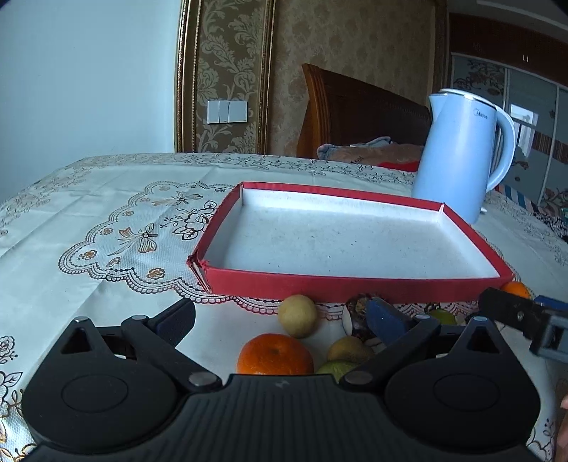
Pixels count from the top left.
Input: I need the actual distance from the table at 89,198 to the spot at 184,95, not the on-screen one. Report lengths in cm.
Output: 60.4 cm
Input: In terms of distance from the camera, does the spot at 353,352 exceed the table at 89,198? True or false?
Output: False
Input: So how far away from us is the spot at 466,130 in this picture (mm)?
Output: 347 mm
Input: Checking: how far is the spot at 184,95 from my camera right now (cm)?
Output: 79.4 cm
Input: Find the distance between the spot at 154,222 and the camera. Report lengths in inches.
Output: 12.2 in
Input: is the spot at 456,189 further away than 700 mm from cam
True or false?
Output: False
